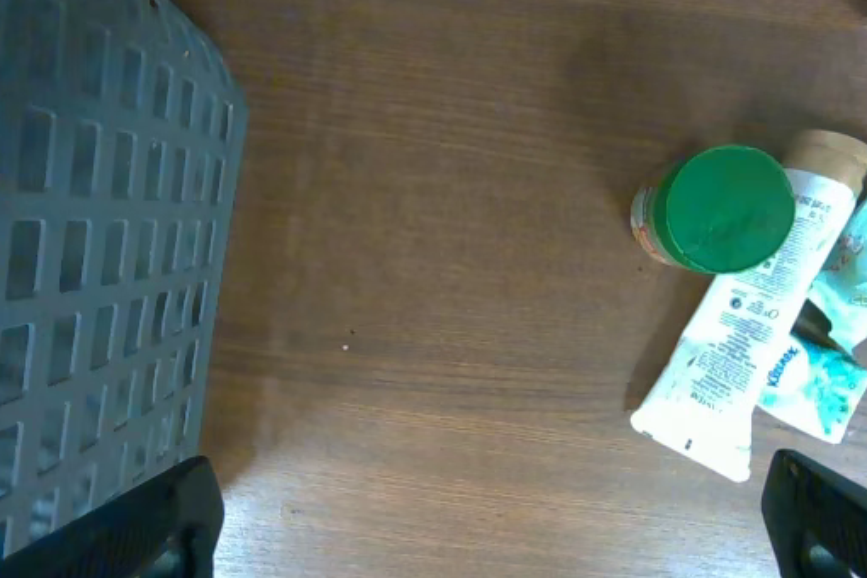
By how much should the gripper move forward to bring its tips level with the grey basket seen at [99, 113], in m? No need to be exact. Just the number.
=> 0.14
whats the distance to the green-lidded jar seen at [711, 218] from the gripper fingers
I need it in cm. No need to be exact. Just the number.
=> 22
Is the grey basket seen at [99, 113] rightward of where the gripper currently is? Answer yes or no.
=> No.
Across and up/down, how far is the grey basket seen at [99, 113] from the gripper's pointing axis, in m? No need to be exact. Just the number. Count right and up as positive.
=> -0.15, 0.04
